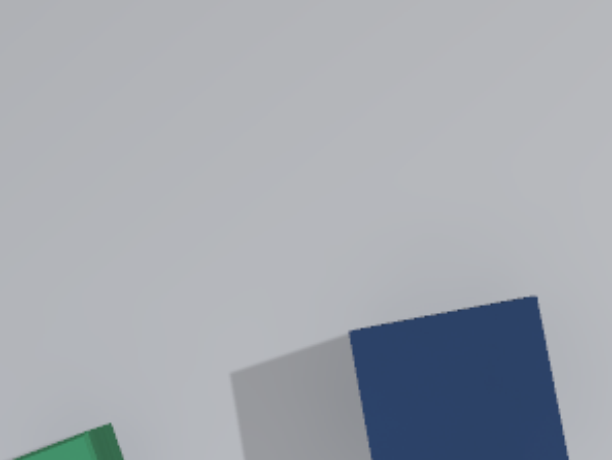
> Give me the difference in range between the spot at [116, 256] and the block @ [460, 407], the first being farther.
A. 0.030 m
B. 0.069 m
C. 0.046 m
B. 0.069 m
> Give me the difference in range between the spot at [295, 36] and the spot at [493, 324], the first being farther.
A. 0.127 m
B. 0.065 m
B. 0.065 m
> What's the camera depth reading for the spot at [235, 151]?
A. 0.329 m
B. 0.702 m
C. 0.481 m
A. 0.329 m
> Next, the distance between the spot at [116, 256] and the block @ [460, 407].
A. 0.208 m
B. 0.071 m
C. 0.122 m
C. 0.122 m
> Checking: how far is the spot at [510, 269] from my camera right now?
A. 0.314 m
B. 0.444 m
A. 0.314 m
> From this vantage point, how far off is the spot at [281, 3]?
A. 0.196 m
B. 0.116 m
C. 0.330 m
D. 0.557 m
C. 0.330 m
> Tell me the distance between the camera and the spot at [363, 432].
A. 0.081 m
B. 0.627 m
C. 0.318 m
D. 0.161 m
C. 0.318 m
